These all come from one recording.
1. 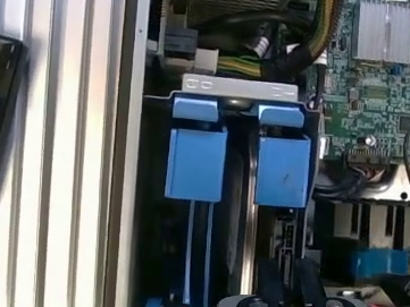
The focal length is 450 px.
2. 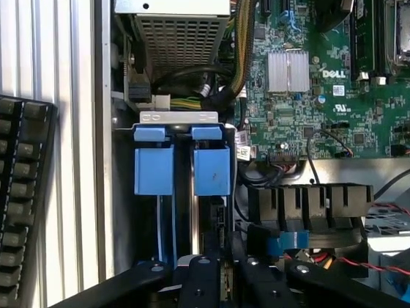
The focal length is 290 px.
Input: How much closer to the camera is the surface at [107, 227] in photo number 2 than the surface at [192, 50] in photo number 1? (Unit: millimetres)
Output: 38 mm.
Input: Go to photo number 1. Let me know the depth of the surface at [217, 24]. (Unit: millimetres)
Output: 228 mm.
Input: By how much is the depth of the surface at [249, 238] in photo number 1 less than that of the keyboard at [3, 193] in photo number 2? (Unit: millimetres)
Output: 98 mm.
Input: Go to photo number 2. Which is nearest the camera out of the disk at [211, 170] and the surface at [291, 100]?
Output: The disk at [211, 170].
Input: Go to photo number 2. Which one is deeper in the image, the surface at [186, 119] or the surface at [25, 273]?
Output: The surface at [25, 273].
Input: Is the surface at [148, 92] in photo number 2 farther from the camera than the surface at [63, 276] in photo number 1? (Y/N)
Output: N.
